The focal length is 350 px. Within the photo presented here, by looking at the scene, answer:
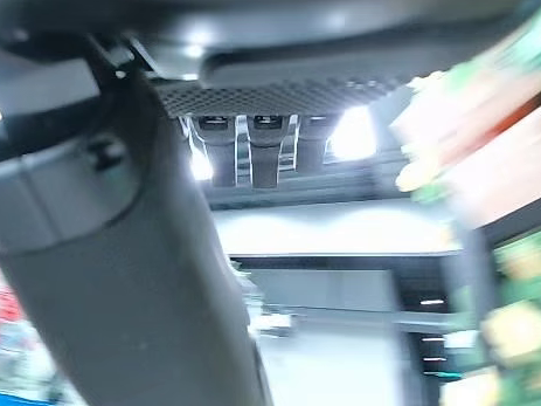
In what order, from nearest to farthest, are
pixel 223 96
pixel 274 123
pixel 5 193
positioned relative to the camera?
pixel 5 193 → pixel 223 96 → pixel 274 123

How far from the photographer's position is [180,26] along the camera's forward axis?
49 millimetres

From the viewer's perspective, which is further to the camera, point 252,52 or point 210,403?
point 210,403

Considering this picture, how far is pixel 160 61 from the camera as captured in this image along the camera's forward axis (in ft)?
0.188

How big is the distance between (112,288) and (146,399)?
0.095 ft

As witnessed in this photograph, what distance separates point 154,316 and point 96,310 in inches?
0.41

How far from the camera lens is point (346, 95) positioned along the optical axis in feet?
0.238

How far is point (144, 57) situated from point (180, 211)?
26 mm

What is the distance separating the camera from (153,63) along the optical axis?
5.7 centimetres

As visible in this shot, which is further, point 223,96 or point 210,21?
point 223,96

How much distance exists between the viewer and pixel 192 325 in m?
0.068

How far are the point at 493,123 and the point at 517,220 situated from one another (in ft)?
0.259

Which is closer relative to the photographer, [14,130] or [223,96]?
[14,130]

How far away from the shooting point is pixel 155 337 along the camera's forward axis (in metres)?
0.066

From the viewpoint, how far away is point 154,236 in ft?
0.193

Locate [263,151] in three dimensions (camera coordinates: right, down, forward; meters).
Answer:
(-0.003, -0.020, 0.137)

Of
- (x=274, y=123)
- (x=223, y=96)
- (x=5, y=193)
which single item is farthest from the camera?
(x=274, y=123)

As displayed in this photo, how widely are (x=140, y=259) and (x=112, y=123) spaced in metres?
0.023

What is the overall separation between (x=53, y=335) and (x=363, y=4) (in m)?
0.074

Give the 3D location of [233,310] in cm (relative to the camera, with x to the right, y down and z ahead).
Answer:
(-0.8, 2.4, 7.6)

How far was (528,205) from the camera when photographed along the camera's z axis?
28.7 cm

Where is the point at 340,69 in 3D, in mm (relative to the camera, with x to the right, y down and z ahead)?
(11, -21, 58)

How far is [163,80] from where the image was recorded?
0.210 ft
